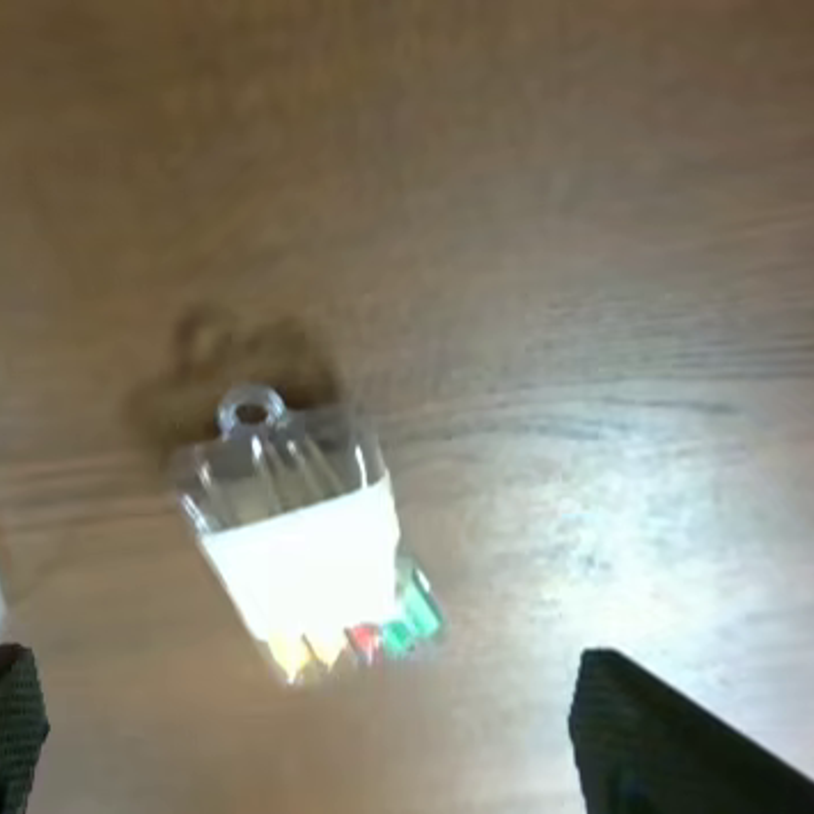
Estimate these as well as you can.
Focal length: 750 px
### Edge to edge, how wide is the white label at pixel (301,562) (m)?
Approximately 0.060 m.

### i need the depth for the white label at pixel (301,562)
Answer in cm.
Approximately 24.8 cm.

